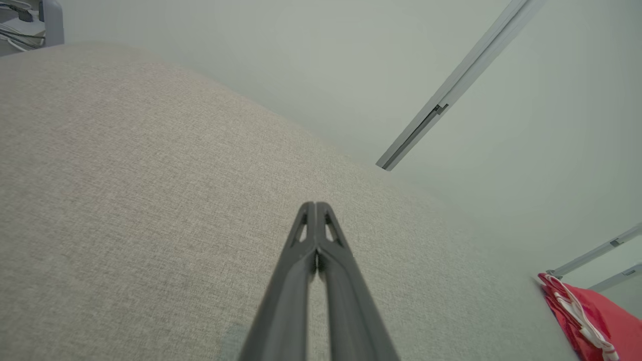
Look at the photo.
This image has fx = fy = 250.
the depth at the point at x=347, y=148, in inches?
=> 30.6 inches
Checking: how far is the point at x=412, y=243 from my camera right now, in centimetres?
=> 32.9 centimetres
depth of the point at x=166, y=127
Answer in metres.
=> 0.256 metres
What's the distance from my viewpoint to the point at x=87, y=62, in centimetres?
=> 28.1 centimetres
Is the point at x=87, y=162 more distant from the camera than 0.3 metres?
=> no
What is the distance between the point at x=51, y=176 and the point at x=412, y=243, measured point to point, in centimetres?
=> 36.6 centimetres
